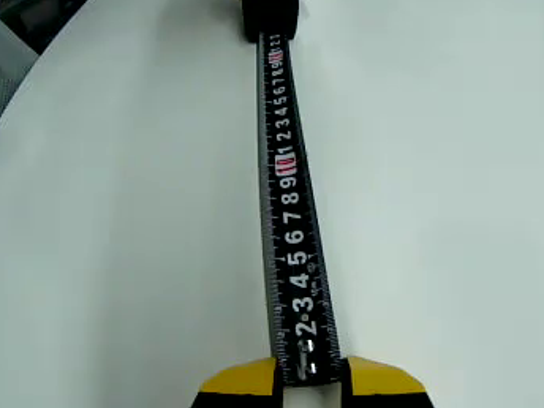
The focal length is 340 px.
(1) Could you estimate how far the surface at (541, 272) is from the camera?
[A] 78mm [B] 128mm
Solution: [B] 128mm
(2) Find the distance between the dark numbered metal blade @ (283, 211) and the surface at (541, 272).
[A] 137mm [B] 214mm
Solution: [A] 137mm
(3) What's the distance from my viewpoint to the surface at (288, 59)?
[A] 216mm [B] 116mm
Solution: [A] 216mm
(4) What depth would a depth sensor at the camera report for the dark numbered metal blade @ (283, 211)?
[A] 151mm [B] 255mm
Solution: [A] 151mm
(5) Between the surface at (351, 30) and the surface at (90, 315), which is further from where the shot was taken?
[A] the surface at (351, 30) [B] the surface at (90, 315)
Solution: [A] the surface at (351, 30)
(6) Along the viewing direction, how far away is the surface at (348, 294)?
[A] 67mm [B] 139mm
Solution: [B] 139mm
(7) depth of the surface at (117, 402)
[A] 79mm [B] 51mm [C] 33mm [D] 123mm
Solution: [D] 123mm
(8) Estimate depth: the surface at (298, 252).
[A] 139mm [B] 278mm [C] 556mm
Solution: [A] 139mm
